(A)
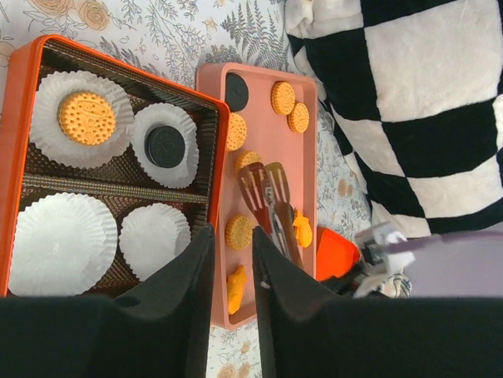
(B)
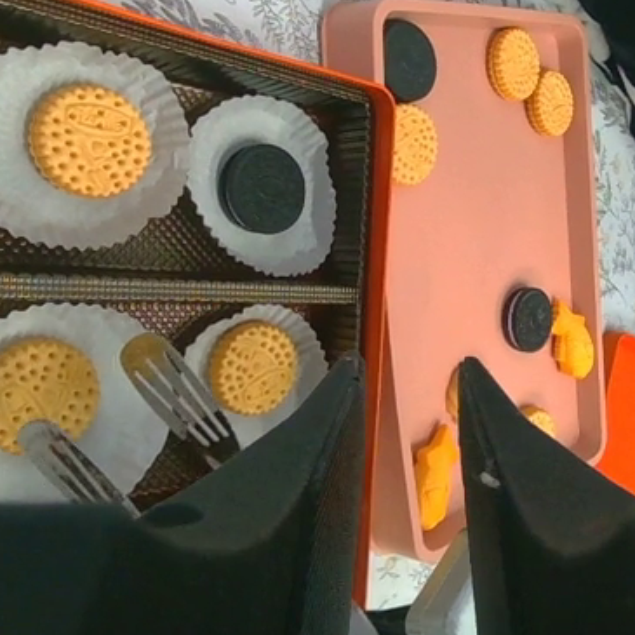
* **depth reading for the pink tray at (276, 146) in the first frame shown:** 0.537 metres
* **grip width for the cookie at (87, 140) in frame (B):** 0.049 metres
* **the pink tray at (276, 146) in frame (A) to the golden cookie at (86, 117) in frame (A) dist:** 0.292 metres
